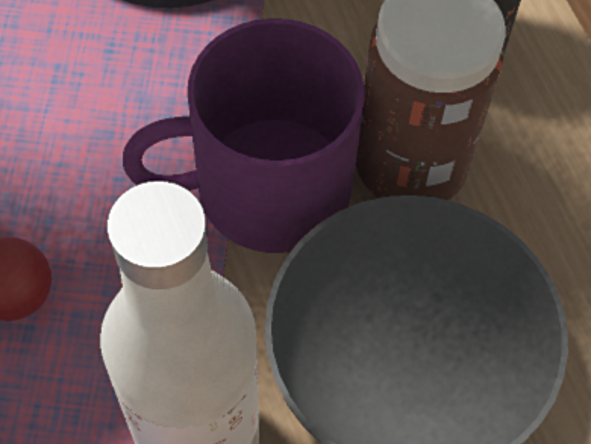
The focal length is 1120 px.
Q1. Out of the ball at pixel 8,279 and the surface at 249,415, which is closer in?
A1. the surface at 249,415

Q2. The ball at pixel 8,279 from the jar at pixel 428,87, distance? Roughly is fine. Say it as you would aloud.
A2. nine inches

Q3. distance camera the bowl at pixel 415,337
Roughly is fine. Say it as you would aloud.
A3. twenty-three inches

Q4. i need the depth for the jar at pixel 428,87
Roughly is fine. Say it as you would aloud.
A4. twenty inches

Q5. What distance is the surface at 447,171 from the camera at? Roughly is fine. Say it as you would aloud.
A5. twenty-three inches

